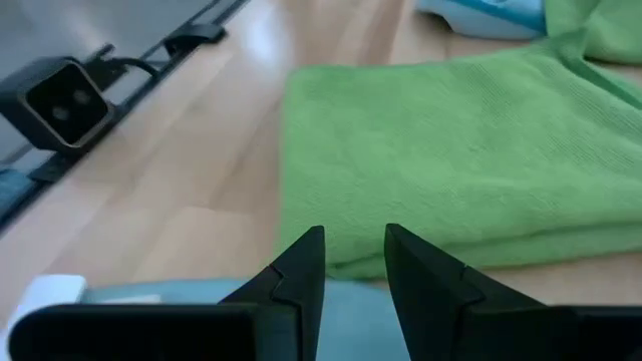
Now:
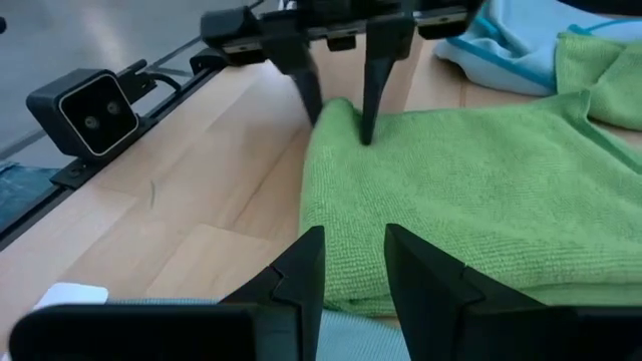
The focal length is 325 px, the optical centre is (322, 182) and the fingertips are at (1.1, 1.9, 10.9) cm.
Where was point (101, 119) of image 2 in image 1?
[70, 109]
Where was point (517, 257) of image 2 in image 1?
[509, 208]
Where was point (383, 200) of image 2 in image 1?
[367, 162]
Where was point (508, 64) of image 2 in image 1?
[493, 9]
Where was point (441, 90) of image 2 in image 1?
[425, 45]
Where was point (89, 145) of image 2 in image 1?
[63, 138]
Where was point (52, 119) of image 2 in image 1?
[19, 113]
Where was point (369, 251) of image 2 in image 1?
[354, 212]
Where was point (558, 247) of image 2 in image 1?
[552, 193]
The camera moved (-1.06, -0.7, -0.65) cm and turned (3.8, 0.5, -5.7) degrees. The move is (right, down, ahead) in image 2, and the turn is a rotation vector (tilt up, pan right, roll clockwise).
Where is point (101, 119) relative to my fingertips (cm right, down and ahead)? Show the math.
Same point in image 1: (70, 109)
Lens distortion: small
Corrected for the turn = (70, 109) rotated by (-3.8, -0.5, 5.7) degrees = (77, 106)
Disparity in x = 77 - 101 = -24 px
Pixels from centre = 77 - 322 = -245 px
Depth = (focal length * move right - pixels from centre * move ahead) / disparity = (325 * (-1.06) - (-245) * (-0.65)) / (-24) = (-344.5 - 159.25) / (-24) = -503.75 / (-24) = 21.0 cm
Right of the camera ≈ -14.5 cm
Down from the camera ≈ -4.1 cm
Offset = (right, down, depth) - fingertips = (-14.5, -4.1, 21.0) - (1.1, 1.9, 10.9) = (-15.6, -6.0, 10.1) cm
Is that point where the fingertips would close? no
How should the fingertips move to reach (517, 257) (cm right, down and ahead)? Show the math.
Same point in image 1: (509, 208)
Lens distortion: small
Corrected for the turn = (509, 208) rotated by (-3.8, -0.5, 5.7) degrees = (502, 248)
Disparity in x = 502 - 517 = -15 px
Pixels from centre = 502 - 322 = 180 px
Depth = (focal length * move right - pixels from centre * move ahead) / disparity = (325 * (-1.06) - 180 * (-0.65)) / (-15) = (-344.5 - (-117)) / (-15) = -227.5 / (-15) = 15.2 cm
Right of the camera = (x - centre x) * depth / focal length = (517 - 322) * 15.2 / 325 = 9.1 cm
Down from the camera = (y - centre y) * depth / focal length = (257 - 182) * 15.2 / 325 = 3.5 cm
Offset = (right, down, depth) - fingertips = (9.1, 3.5, 15.2) - (1.1, 1.9, 10.9) = (8.0, 1.6, 4.3) cm
Is that point where the fingertips would close? no
